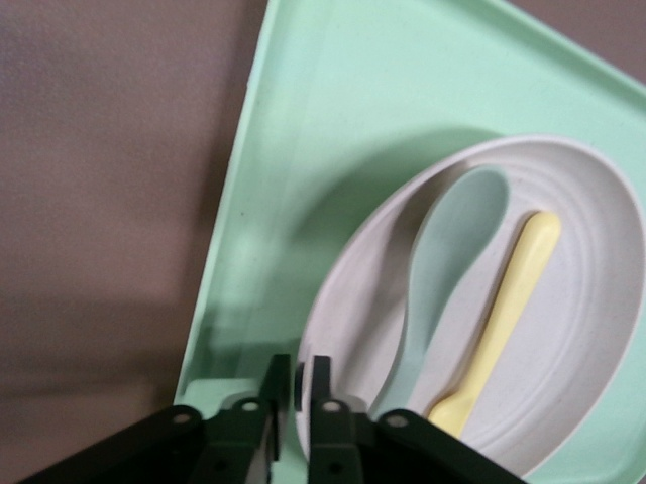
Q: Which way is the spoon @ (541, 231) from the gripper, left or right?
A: right
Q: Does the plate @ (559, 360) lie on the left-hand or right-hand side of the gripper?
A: right
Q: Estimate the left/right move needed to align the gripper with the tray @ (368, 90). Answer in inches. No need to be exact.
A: right by 1 in
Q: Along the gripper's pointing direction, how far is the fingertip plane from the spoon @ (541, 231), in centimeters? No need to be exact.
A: 3 cm
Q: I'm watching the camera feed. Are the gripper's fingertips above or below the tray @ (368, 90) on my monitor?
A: below
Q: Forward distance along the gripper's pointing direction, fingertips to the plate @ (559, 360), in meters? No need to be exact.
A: 0.06 m
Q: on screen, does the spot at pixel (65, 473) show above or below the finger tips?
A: below
